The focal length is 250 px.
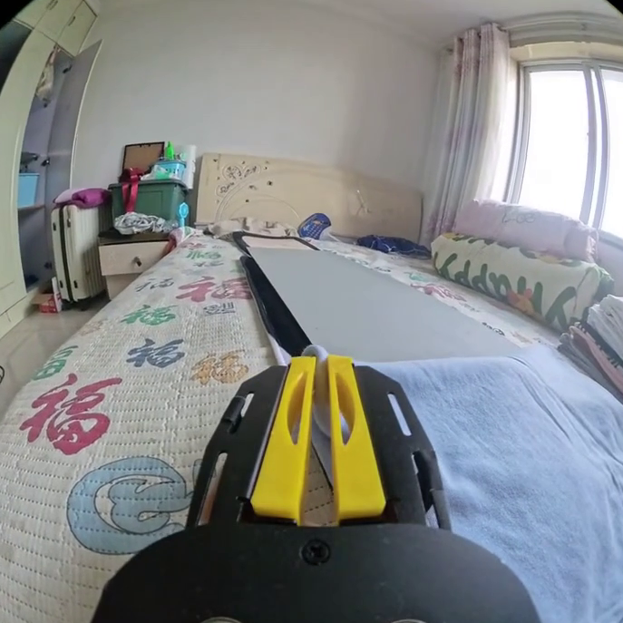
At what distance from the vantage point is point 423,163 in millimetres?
2373

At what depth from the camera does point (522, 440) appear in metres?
0.168

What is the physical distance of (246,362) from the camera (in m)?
0.316

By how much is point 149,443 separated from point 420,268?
1635mm

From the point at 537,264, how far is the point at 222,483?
4.438 feet

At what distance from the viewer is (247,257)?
1.003 m

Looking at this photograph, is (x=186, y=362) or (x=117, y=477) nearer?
(x=117, y=477)

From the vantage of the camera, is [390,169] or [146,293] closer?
[146,293]

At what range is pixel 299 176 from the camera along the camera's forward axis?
210.6cm

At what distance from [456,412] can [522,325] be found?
80.4cm

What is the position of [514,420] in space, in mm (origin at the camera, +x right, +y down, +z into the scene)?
(210, 104, 193)

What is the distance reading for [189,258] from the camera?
0.980m

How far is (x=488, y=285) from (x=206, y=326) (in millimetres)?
1288

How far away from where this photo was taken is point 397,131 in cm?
220.5

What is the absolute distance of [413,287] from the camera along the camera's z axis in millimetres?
885

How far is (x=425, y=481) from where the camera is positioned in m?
0.058

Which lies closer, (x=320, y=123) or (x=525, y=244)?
(x=525, y=244)

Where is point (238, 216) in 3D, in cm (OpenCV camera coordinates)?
(-59.6, -79.5, 200.8)

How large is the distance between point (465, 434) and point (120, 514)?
0.293 meters

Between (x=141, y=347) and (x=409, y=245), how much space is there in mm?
2247

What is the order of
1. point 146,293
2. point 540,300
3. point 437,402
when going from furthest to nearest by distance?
point 540,300 → point 146,293 → point 437,402

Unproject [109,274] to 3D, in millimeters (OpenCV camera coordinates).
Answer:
(-1324, -294, 1378)

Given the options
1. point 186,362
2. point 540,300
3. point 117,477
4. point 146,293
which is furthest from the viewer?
point 540,300
